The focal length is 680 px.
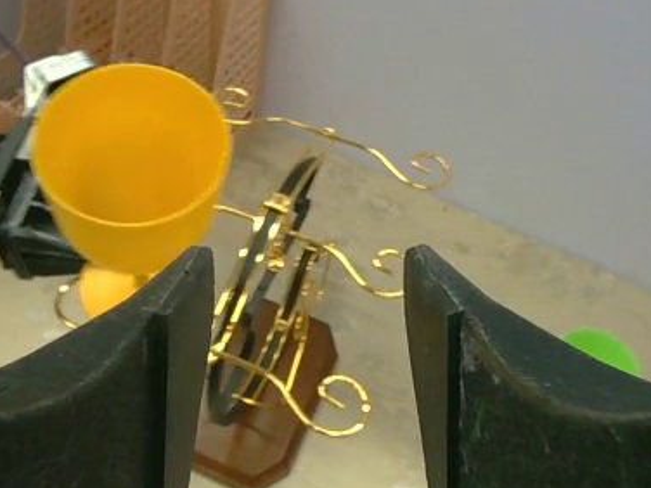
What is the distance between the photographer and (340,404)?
73.7 centimetres

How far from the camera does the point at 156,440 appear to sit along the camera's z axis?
96 millimetres

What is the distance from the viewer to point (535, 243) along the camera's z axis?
0.971 meters

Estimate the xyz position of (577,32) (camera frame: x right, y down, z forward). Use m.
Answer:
(0.284, -0.239, 0.751)

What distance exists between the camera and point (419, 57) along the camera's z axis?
86.1 centimetres

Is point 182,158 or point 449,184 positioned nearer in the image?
point 182,158

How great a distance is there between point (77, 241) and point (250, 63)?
679mm

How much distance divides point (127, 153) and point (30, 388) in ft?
0.869

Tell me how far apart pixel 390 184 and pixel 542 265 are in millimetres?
242

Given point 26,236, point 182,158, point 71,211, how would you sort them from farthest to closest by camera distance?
point 26,236 > point 182,158 > point 71,211

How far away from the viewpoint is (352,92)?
94.5cm

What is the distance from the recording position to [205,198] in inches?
11.36

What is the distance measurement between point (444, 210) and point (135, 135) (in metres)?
0.716

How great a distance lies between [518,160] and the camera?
0.902 metres

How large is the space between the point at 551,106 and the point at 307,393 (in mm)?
452

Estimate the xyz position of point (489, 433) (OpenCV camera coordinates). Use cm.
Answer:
(1.9, 2.2, 8.2)

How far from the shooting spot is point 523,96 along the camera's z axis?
0.835m

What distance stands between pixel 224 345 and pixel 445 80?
50.6 centimetres

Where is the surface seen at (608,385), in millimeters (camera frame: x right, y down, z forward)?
(31, 15, 76)

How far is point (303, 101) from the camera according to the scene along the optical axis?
99.5 cm

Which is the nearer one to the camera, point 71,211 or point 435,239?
point 71,211

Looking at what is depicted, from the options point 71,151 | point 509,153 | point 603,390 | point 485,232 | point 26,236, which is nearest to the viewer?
point 603,390
